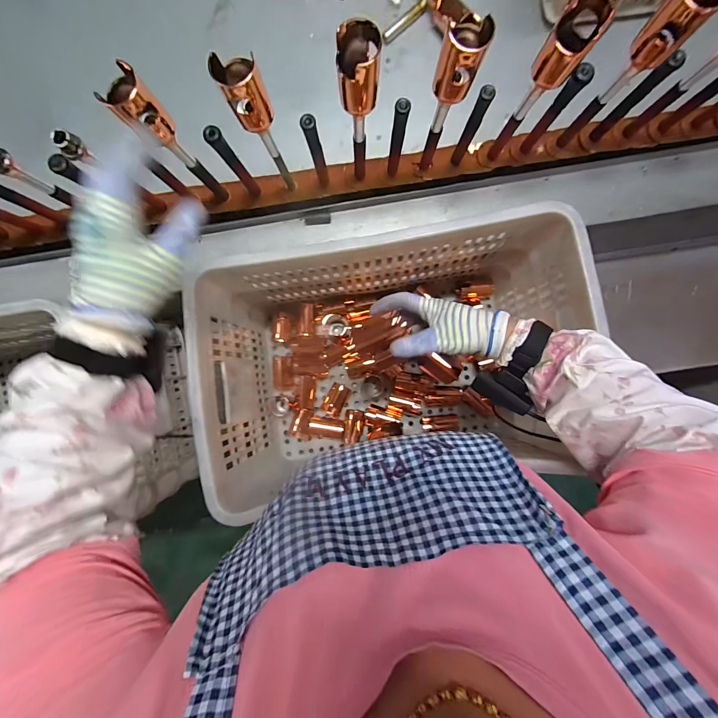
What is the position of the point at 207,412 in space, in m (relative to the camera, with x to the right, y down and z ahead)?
(-0.202, 0.072, 0.446)

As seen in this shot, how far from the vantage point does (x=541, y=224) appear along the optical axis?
17.89 inches

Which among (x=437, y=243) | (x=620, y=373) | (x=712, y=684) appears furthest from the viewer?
(x=437, y=243)

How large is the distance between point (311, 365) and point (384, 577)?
19.35 inches

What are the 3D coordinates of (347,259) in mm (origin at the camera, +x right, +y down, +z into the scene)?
(-16, -140, 471)

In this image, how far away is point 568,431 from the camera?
35.0cm

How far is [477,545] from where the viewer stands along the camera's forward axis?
225 mm

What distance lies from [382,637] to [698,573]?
185 mm

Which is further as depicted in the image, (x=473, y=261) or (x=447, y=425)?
(x=447, y=425)

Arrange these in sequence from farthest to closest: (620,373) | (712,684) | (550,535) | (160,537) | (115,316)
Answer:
(160,537) → (620,373) → (115,316) → (550,535) → (712,684)

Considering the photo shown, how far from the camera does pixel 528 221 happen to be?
0.45m

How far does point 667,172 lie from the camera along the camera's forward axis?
0.51 m

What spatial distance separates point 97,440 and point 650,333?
974mm

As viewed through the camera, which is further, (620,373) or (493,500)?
(620,373)

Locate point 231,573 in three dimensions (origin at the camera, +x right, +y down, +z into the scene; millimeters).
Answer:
(-98, 165, 258)

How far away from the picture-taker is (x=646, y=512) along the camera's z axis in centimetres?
23.5

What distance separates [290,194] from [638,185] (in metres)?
0.54

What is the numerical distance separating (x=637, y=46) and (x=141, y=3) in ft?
2.38

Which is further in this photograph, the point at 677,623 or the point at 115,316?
the point at 115,316

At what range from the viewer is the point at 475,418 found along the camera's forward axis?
688 mm

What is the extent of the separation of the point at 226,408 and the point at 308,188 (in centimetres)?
36.4

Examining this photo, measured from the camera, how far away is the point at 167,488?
588 mm

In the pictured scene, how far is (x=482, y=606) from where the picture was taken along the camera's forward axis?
19.6 centimetres
